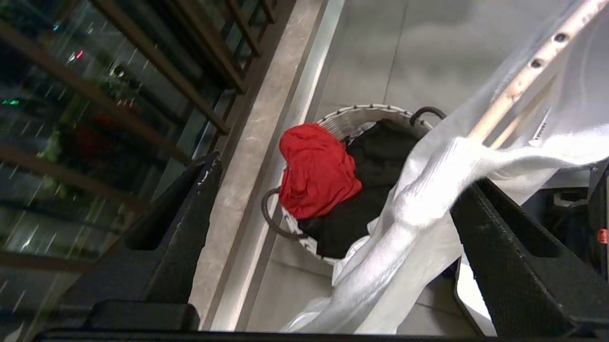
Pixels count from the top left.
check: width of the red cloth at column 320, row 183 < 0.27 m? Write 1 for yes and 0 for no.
1
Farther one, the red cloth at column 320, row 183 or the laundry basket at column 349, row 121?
the laundry basket
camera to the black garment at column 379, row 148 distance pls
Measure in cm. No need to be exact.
69 cm
